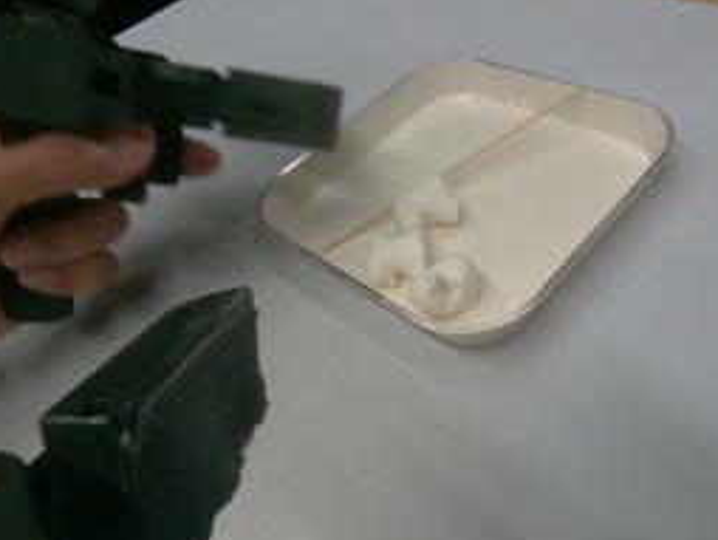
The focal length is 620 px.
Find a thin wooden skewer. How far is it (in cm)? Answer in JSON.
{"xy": [549, 111], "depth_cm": 31.1}
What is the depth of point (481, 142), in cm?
31.0
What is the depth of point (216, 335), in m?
0.078
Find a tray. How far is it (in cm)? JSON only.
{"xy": [549, 148], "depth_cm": 29.5}
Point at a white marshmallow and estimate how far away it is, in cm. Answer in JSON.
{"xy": [445, 286], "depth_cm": 24.1}
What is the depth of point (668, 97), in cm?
30.7
